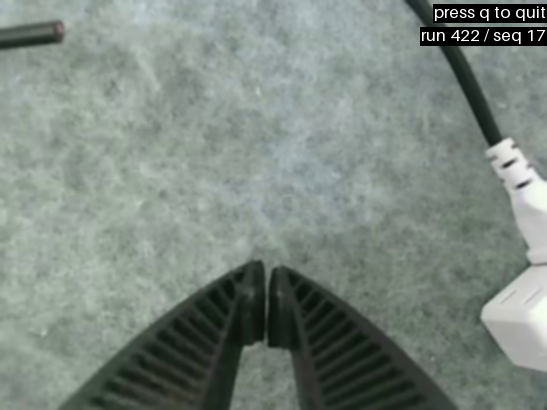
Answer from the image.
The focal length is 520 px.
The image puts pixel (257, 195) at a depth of 6.1 inches.
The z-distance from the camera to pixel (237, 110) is 6.1 inches.
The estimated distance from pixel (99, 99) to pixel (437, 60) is 4.1 inches.
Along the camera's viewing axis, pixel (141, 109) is 6.0 inches out.
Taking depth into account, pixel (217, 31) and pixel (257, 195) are 2.0 inches apart.
